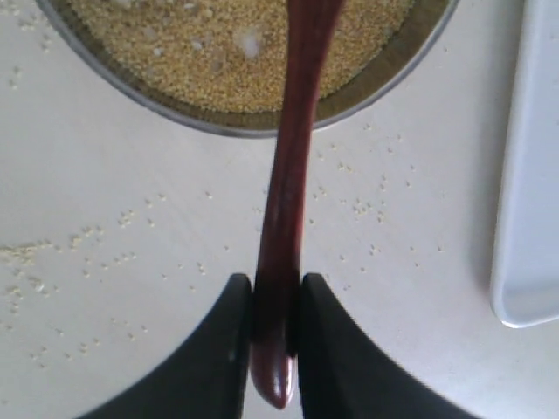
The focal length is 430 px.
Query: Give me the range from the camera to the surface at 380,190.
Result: 9.4 in
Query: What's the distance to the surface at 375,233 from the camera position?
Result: 9.7 in
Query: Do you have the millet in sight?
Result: yes
